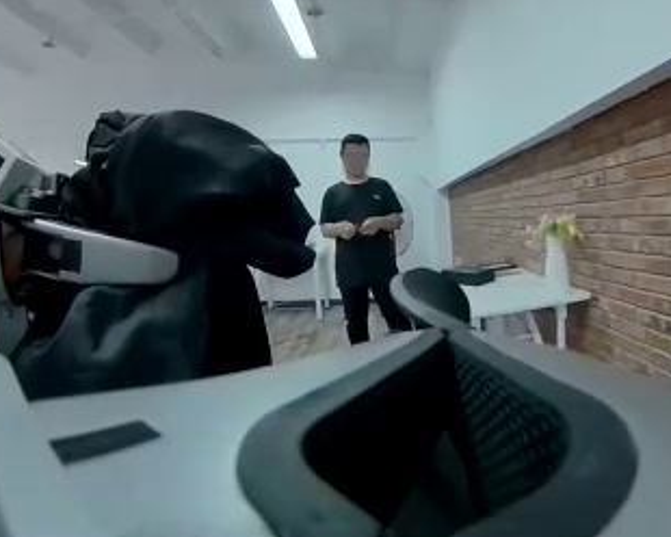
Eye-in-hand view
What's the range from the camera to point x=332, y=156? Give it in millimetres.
3886 millimetres.
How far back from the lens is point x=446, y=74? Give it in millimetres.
2547 millimetres.
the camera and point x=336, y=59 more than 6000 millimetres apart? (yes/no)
No.
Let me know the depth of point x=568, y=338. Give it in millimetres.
1225 millimetres.
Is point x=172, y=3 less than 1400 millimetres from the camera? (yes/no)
No.
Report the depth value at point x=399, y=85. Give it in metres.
3.598 metres.
